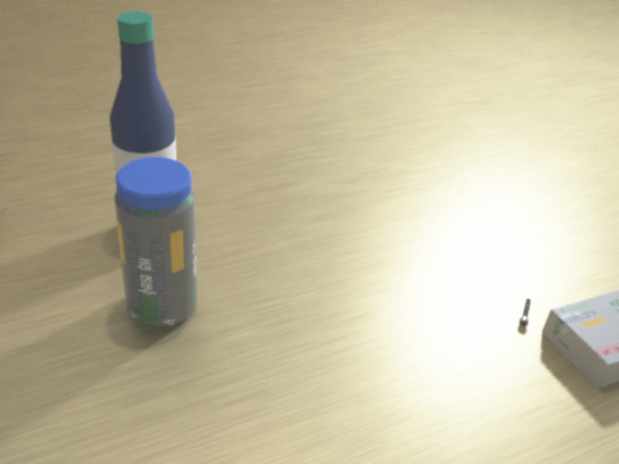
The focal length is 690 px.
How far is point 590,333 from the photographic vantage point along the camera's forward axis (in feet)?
2.001

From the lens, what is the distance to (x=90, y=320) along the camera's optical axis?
61.0 centimetres

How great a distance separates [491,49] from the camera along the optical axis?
1.216 meters

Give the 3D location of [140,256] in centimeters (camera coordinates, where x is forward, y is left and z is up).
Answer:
(55.8, 13.9, -2.0)

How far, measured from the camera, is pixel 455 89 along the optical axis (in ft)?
3.508

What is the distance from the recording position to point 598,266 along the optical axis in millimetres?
738

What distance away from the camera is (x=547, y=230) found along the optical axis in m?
0.784

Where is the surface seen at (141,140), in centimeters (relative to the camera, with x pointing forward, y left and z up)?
(62.0, 15.3, 8.3)

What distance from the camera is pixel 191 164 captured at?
0.837m

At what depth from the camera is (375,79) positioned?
1.078 m

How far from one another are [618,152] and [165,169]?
658mm

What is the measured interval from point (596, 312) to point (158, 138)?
0.427m

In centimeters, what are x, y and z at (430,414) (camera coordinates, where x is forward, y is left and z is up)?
(55.9, -9.7, -14.8)

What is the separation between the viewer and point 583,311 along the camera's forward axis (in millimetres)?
633
